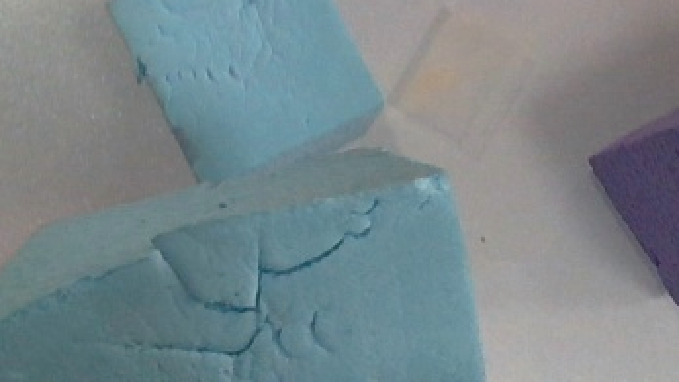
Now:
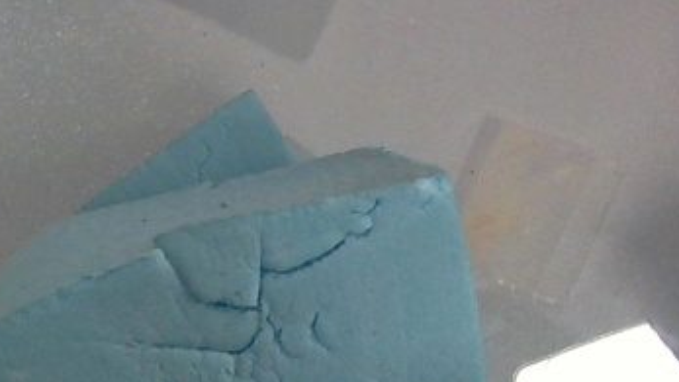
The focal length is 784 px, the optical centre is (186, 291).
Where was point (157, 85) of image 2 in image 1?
out of view
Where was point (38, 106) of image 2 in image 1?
out of view
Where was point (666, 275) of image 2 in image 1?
[558, 138]
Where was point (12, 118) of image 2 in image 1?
out of view
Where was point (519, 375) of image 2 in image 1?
hidden
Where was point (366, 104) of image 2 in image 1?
out of view
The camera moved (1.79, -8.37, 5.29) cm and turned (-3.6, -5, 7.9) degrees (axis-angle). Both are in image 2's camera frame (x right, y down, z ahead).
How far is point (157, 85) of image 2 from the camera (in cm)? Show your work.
In image 1: out of view, so can't triangulate
Depth: about 21.8 cm
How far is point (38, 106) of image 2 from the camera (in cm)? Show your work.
In image 1: out of view, so can't triangulate
Depth: about 22.5 cm
